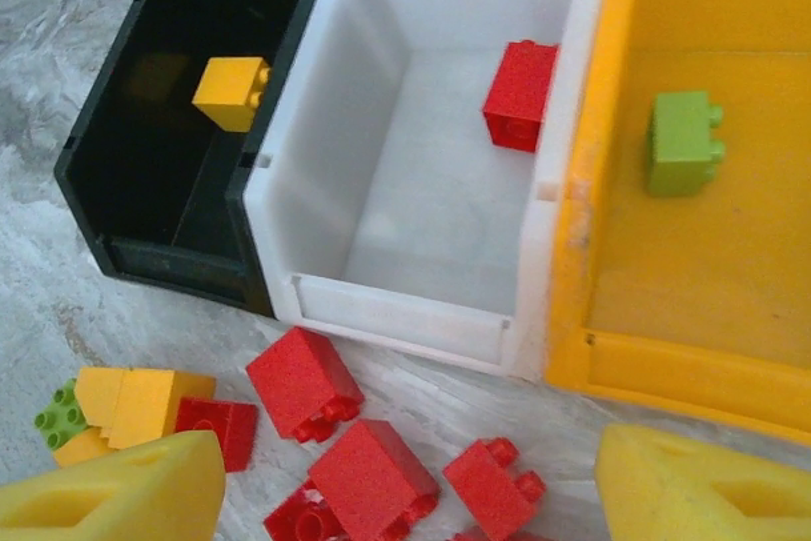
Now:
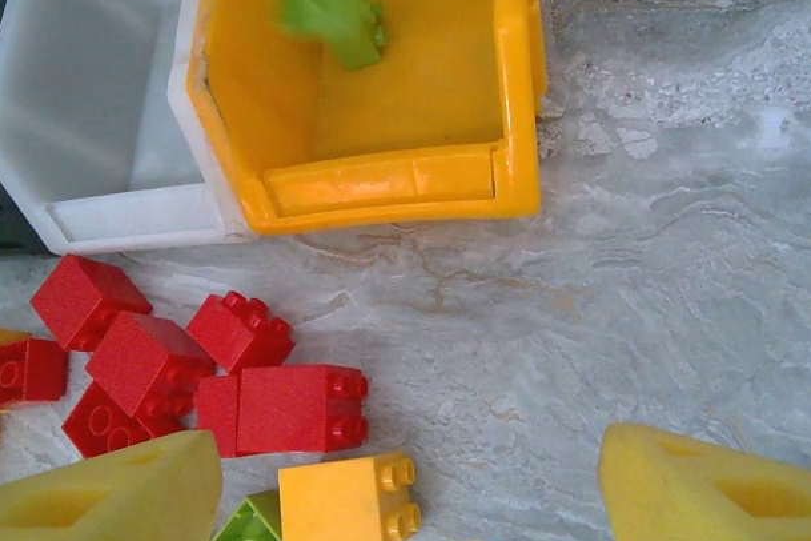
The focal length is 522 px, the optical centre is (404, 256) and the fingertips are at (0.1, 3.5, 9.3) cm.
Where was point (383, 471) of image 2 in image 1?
out of view
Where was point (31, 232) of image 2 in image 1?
[263, 294]
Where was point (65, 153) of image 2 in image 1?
[315, 215]
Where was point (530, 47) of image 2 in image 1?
out of view
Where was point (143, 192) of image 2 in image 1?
[416, 298]
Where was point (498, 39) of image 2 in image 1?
out of view
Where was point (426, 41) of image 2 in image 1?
[759, 188]
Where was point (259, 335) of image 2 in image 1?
[536, 509]
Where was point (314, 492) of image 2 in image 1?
out of view
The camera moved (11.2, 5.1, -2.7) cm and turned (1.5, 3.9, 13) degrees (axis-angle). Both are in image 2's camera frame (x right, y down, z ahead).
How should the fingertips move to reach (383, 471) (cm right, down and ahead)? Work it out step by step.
Same point in image 1: out of view, so can't triangulate
Depth by eye ≈ 18.0 cm
Right of the camera = (x − centre x) × depth ÷ focal length = (383 − 404) × 18.0 ÷ 522 = -0.7 cm
Down from the camera = (y − centre y) × depth ÷ focal length = (471 − 256) × 18.0 ÷ 522 = 7.4 cm
From the fingertips = (right, down, depth) − fingertips = (-0.7, 7.4, 18.0) − (0.1, 3.5, 9.3) = (-0.8, 3.9, 8.7) cm
Between the fingers? no
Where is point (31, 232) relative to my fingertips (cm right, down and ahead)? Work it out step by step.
Same point in image 1: (263, 294)
Lens distortion: small
Without the rotation = (263, 294) rotated by (-1.5, -3.9, -13) degrees = (238, 344)
Disparity in x = 238 − 31 = 207 px
Pixels from centre = 238 − 404 = -166 px
Depth = (focal length × move right − pixels from centre × move ahead) ÷ disparity = (522 × 11.2 − (-166) × (-2.7)) ÷ 207 = (5846.4 − 448.2) ÷ 207 = 5398.2 ÷ 207 = 26.1 cm
Right of the camera ≈ -18.9 cm
Down from the camera ≈ -1.2 cm
From the fingertips = (right, down, depth) − fingertips = (-18.9, -1.2, 26.1) − (0.1, 3.5, 9.3) = (-19.0, -4.7, 16.8) cm
Between the fingers? no
